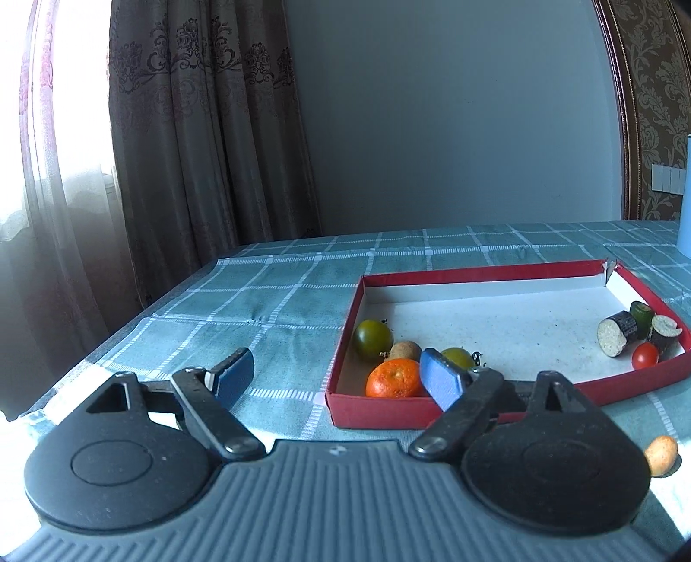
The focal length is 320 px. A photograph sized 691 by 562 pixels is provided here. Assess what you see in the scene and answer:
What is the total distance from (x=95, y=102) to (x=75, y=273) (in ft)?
1.367

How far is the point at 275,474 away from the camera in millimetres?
52

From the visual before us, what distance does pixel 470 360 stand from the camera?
0.205 meters

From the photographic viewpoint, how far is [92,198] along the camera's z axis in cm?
60.4

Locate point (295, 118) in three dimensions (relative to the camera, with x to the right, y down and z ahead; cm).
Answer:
(-17.7, -64.8, 121.9)

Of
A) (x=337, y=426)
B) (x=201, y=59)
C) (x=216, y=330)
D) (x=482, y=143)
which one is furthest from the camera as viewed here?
(x=482, y=143)

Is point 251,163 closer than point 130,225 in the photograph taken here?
No

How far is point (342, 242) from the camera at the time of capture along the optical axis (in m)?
0.622

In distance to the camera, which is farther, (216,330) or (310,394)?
(216,330)

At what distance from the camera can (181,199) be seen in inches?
31.45

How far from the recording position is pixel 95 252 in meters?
0.621

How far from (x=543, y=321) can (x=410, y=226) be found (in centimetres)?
100.6

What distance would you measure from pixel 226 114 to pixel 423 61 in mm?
730

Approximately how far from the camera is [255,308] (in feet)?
1.293

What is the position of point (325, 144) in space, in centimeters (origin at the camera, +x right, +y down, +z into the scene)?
(-5.1, -53.8, 125.1)

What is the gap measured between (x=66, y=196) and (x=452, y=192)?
121.8 cm

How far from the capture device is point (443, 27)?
877 mm

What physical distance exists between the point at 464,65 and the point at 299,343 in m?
1.129

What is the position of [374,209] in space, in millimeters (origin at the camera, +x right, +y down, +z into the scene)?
(148, -264, 1276)

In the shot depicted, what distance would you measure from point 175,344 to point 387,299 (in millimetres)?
249

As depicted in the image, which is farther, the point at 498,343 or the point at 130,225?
the point at 130,225

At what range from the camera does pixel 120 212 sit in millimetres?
627

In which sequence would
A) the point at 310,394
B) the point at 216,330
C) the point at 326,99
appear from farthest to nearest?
1. the point at 326,99
2. the point at 216,330
3. the point at 310,394
